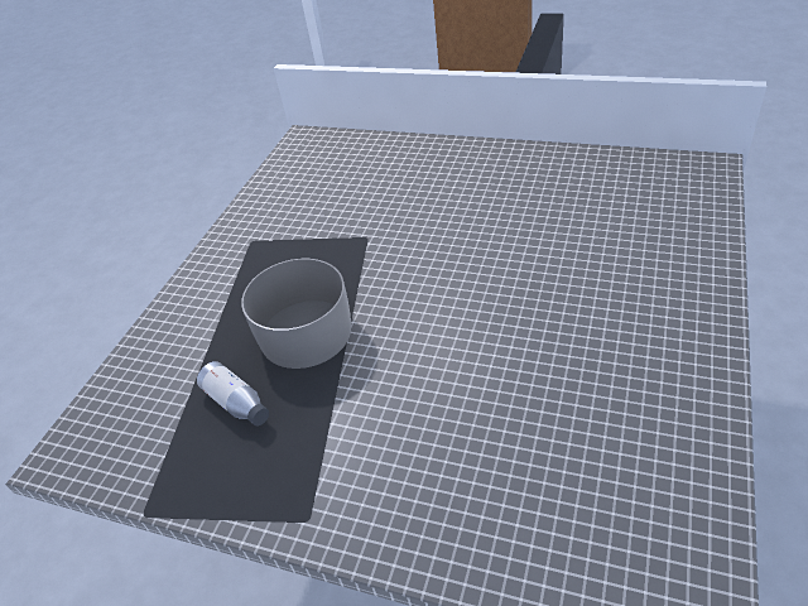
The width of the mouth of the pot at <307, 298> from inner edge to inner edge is 0.162 m.
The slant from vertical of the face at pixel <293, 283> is 2°.
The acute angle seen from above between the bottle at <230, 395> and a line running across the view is 43°.
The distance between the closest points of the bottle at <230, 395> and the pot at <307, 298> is 0.062 m.
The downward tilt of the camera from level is 44°.
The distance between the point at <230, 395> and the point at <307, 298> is 0.257 m.
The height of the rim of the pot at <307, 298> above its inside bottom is 0.094 m.
